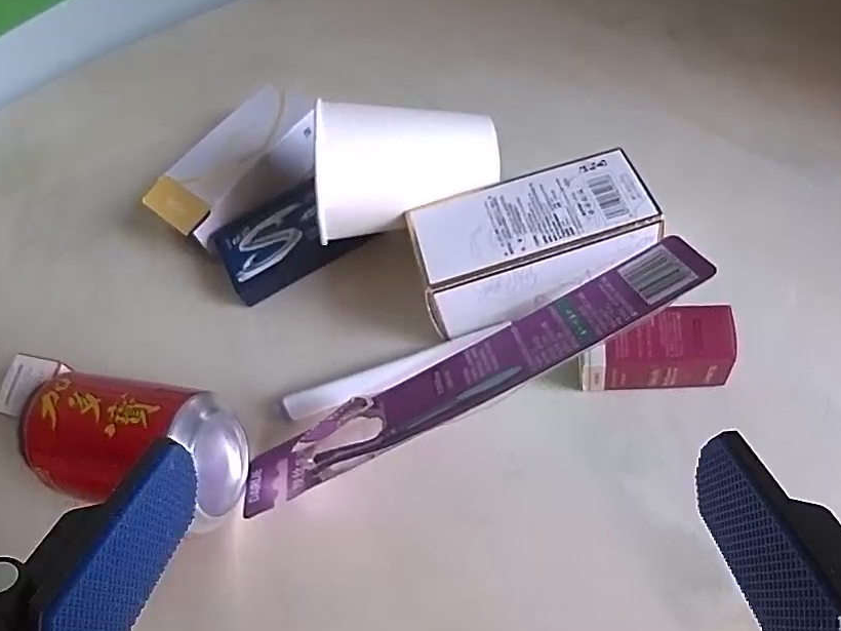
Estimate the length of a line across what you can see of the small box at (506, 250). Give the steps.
True size ≈ 10.7 cm
Edges: (422, 276), (656, 206)
Apparent size = √((656 - 422)² + (276 - 206)²) = 244 px
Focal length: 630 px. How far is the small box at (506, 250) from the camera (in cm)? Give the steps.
Distance = focal length × true size / apparent size = 630 × 10.7 / 244 = 27.6 cm
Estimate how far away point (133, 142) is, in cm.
46.2
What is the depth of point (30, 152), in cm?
49.9
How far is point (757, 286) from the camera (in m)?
0.290
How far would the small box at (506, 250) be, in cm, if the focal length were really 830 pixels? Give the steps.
Distance = focal length × true size / apparent size = 830 × 10.7 / 244 = 36.4 cm
